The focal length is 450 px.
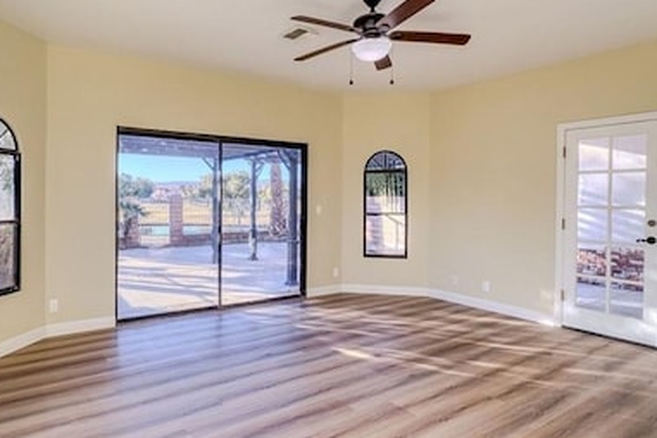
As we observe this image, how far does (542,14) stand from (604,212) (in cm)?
222

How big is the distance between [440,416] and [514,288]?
121 inches

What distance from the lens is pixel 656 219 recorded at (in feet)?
15.0

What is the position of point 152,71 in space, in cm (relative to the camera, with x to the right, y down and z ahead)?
(-199, -166, 475)

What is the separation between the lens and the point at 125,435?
2.53m

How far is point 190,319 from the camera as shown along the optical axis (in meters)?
5.01

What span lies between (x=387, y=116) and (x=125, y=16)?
3.94m

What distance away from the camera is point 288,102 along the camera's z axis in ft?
19.7

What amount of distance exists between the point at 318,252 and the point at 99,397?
3772 mm

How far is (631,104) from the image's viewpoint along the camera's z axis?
4672 mm

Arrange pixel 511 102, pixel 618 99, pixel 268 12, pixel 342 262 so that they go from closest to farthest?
pixel 268 12 → pixel 618 99 → pixel 511 102 → pixel 342 262

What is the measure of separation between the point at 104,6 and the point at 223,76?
2.10 metres

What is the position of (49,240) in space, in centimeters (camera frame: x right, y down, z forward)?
(-280, 21, 416)

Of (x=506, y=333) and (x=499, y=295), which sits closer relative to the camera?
(x=506, y=333)

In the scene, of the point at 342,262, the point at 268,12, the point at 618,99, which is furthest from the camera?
the point at 342,262

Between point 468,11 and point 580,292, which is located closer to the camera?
point 468,11

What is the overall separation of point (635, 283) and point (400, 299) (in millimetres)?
2593

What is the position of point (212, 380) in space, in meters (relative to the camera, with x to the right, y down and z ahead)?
(-0.91, 1.23, 3.38)

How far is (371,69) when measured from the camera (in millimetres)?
5178

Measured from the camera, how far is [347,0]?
3302 millimetres

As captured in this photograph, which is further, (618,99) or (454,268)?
(454,268)

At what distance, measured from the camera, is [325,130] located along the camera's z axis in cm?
640

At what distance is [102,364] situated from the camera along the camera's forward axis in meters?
3.56
